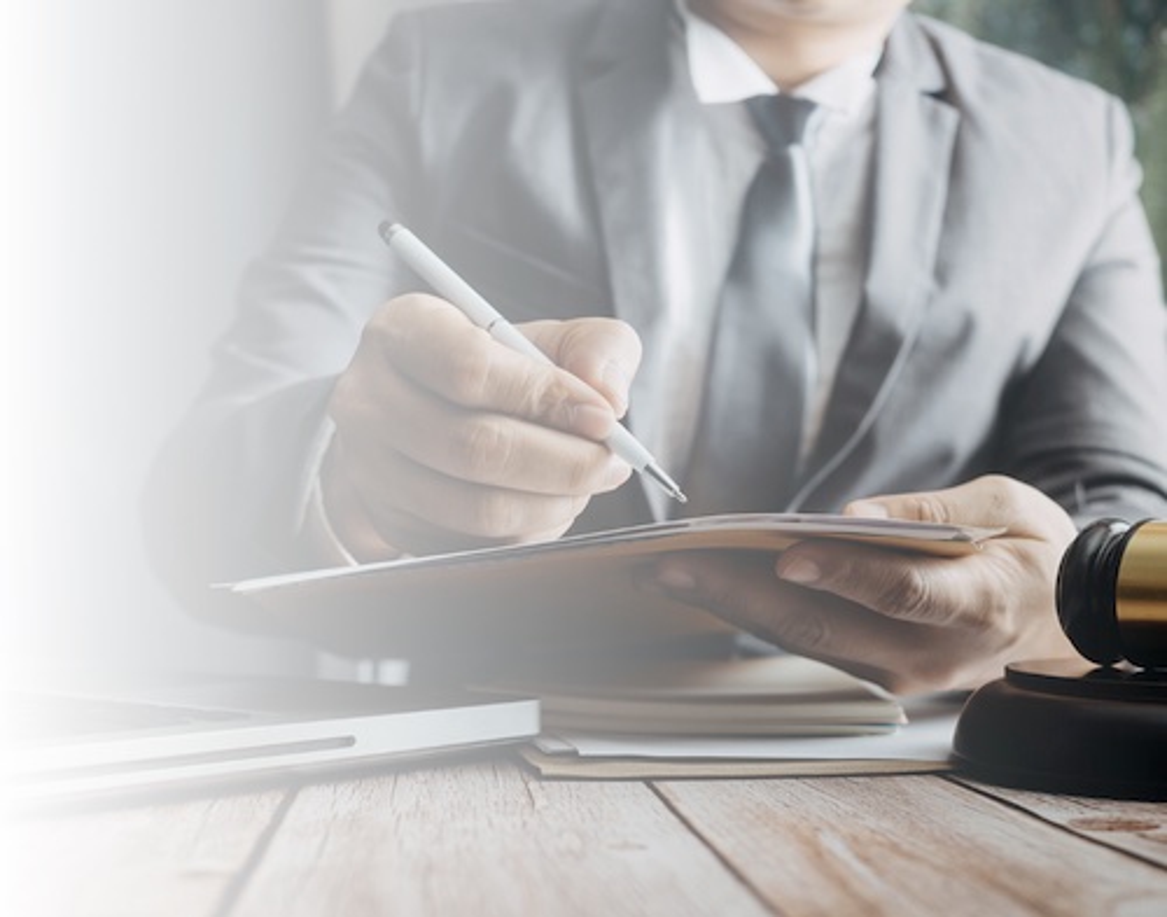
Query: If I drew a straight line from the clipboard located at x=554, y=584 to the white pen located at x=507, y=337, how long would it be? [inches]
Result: 3.5 inches
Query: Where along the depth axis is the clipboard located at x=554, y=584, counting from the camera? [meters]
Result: 0.714 meters
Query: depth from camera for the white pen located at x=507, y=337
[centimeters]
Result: 73.8 centimeters
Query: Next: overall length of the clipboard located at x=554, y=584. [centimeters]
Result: 24.9 centimeters
